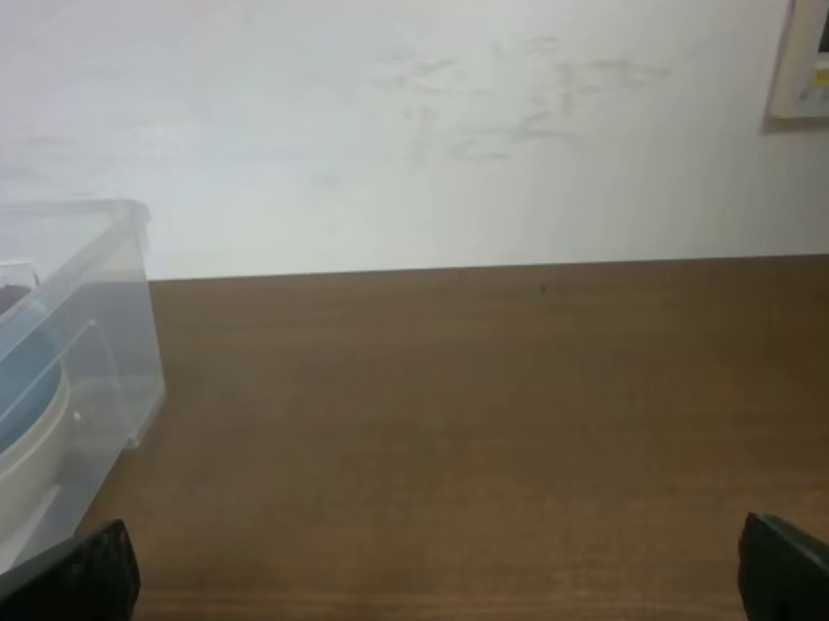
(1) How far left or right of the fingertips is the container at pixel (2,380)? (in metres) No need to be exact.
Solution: 0.18 m to the left
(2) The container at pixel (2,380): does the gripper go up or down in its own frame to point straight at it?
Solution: down
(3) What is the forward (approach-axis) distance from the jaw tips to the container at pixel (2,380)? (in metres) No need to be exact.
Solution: approx. 0.14 m
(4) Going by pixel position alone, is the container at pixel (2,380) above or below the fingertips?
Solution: above
